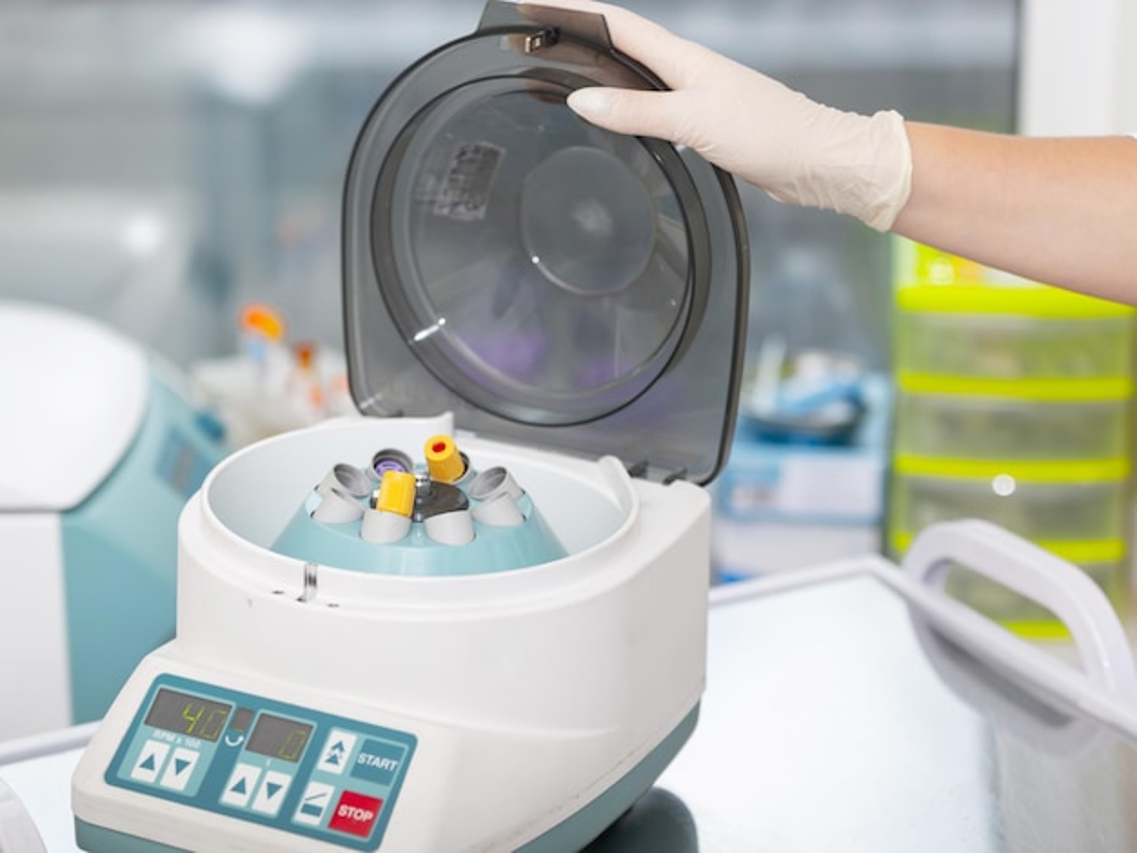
Query: Which of the two, the plastic bin @ x=1012, y=427 or the digital display @ x=187, y=714, is further from the camera? Reply in plain English.
Result: The plastic bin is deeper.
Query: Can you tell whether the test tube @ x=389, y=509 is broader than 0.008 m?
Result: Yes.
Query: Please estimate the real-world length of the digital display @ x=187, y=714, taking its longest visible dimension. Answer in m. Reply in plain English.
Result: Looks like 0.037 m.
Query: I'd like to know the distance between the plastic bin @ x=1012, y=427 and the test tube @ x=389, y=509. Answer in m. Reply in plain English.
Result: I get 1.515 m.
Query: How far from the camera would you say the test tube @ x=389, y=509 is? Answer in m. Reply in plain English.
Result: The test tube @ x=389, y=509 sits about 1.150 m away.
